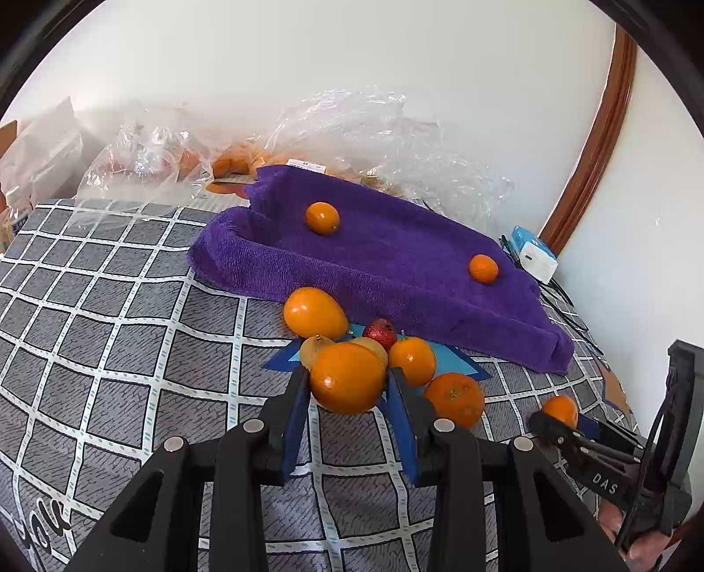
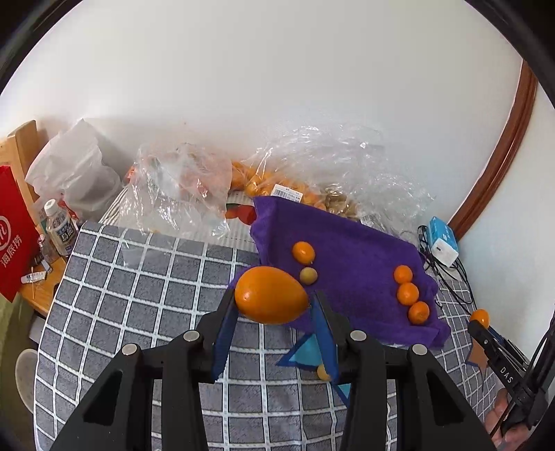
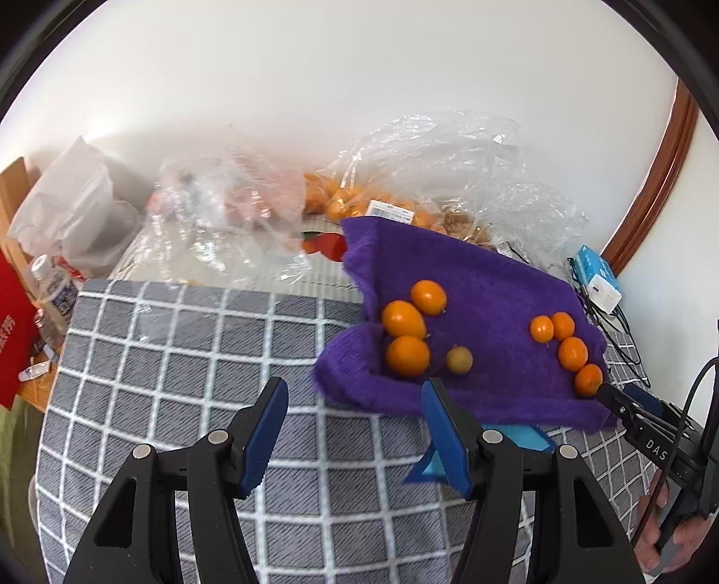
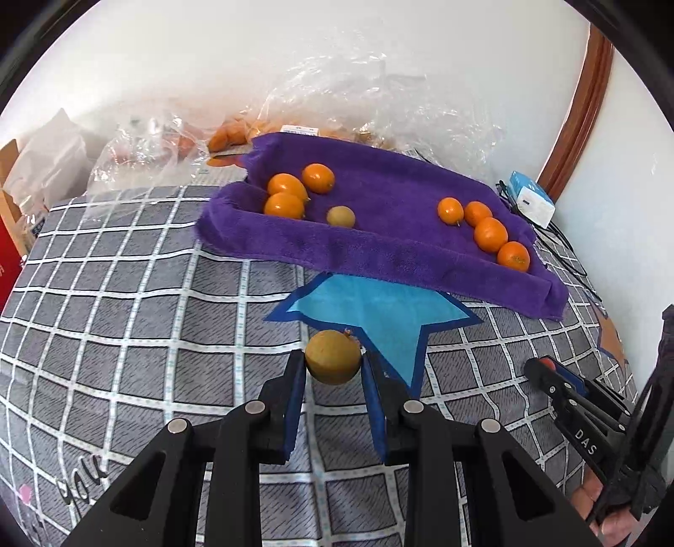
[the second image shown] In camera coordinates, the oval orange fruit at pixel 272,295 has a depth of 103 millimeters.
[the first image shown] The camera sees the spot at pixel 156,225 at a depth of 191 millimeters.
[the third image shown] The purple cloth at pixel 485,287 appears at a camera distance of 322 millimeters.
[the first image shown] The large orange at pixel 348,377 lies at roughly 104 millimeters from the camera.
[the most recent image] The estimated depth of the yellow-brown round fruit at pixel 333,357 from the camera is 106 millimeters.
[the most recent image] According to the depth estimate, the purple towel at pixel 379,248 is 185 millimeters from the camera.
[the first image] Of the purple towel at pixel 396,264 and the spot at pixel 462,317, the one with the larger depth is the purple towel at pixel 396,264.
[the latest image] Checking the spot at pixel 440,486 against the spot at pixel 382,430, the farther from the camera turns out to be the spot at pixel 382,430.
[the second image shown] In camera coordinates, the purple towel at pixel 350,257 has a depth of 364 millimeters.
